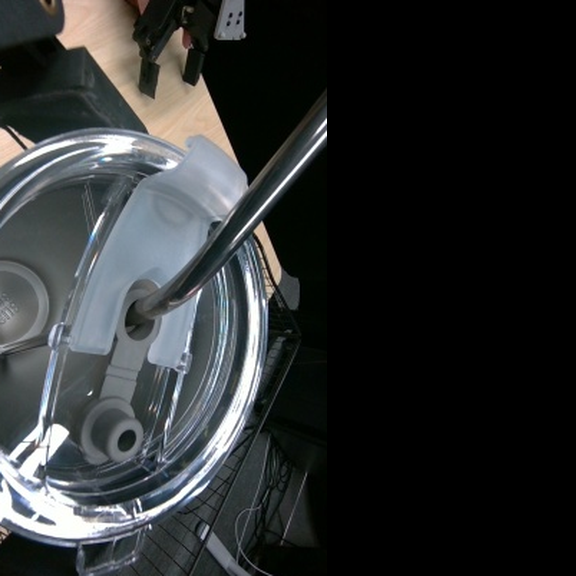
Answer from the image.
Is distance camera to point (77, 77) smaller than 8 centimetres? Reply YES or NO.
YES.
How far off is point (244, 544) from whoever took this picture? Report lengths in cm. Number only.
164.4
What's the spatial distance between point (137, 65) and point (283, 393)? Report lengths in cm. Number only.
163.2
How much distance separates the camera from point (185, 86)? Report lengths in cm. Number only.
47.4
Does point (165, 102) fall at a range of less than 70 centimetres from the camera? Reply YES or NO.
YES.
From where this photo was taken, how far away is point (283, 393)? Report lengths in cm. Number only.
163.3
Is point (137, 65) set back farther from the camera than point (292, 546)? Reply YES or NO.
NO.
